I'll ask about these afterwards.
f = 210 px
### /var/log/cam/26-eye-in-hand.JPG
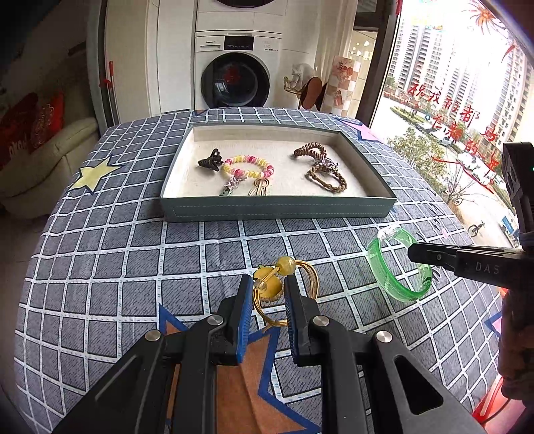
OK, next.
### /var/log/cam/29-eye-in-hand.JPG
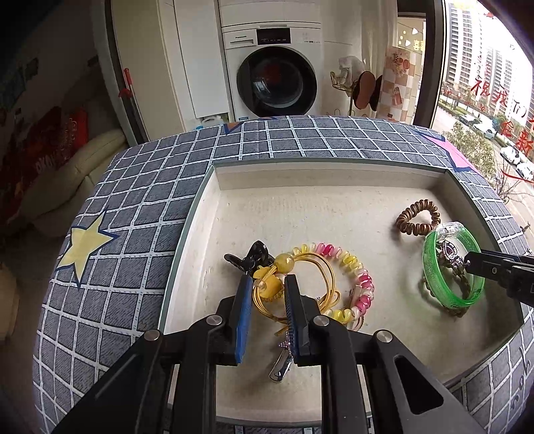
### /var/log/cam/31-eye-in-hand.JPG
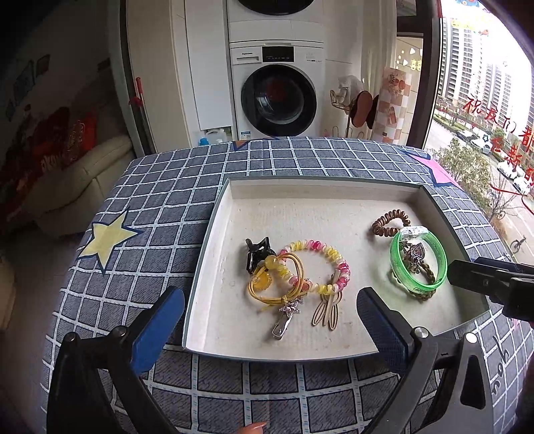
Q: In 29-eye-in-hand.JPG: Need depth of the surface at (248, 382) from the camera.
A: ~10.3 centimeters.
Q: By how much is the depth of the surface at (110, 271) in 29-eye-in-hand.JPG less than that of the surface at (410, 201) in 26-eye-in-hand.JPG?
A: 13.7 centimeters.
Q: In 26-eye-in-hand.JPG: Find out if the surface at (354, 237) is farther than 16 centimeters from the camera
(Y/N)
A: Y.
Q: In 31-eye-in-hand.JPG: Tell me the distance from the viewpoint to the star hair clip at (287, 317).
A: ~15.9 centimeters.
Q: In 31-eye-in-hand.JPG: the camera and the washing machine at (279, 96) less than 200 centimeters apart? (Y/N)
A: Y.
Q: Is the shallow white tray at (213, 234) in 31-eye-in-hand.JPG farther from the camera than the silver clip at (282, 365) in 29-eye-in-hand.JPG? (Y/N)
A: Y.
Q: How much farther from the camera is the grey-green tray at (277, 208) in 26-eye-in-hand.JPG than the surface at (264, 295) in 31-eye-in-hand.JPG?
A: 4.0 centimeters.
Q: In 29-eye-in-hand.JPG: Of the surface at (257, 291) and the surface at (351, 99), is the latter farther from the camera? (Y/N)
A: Y.
